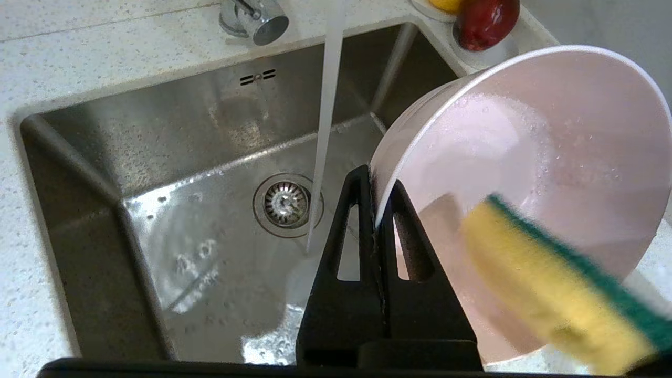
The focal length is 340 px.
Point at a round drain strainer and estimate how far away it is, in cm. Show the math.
Location: (281, 202)
Endpoints: (279, 236), (284, 173)
Span in the image = sqrt((284 - 279)^2 + (236 - 173)^2) = 63 px
Physical span: about 11.1 cm
Distance from the camera = focal length * physical span / span in the image = 340 * 11.1 / 63 = 59.9 cm
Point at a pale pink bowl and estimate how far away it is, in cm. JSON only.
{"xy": [542, 132], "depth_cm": 16.3}
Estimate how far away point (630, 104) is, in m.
0.126
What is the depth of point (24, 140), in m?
0.341
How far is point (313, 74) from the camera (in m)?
0.489
